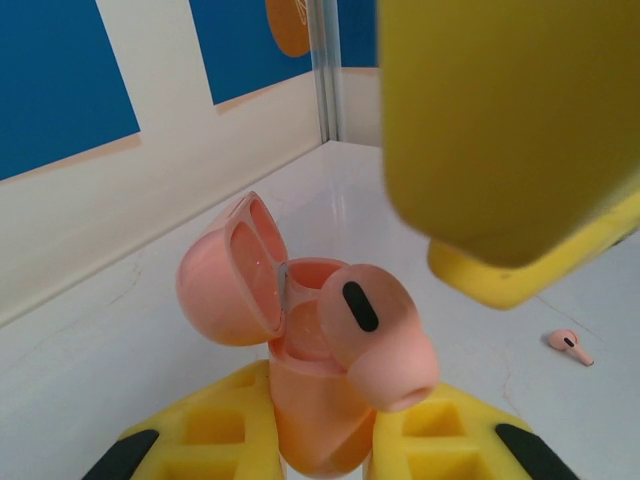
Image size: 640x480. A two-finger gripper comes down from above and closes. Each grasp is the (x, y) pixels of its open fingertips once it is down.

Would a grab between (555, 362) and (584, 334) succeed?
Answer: Yes

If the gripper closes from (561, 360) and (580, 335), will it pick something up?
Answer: Yes

